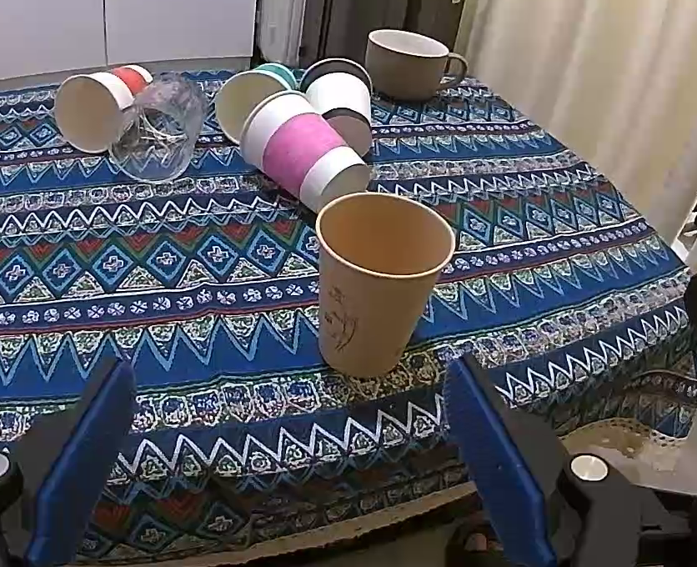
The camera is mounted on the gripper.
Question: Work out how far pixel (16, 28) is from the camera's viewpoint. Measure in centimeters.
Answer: 120.6 centimeters.

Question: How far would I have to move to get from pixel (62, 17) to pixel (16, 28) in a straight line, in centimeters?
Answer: It comes to 16.0 centimeters.

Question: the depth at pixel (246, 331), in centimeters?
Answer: Roughly 30.7 centimeters from the viewpoint.

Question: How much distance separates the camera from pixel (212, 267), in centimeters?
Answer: It's roughly 34.1 centimeters from the lens.

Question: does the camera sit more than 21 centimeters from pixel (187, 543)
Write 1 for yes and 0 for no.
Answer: 1

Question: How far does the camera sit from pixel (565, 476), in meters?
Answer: Around 0.078 meters.

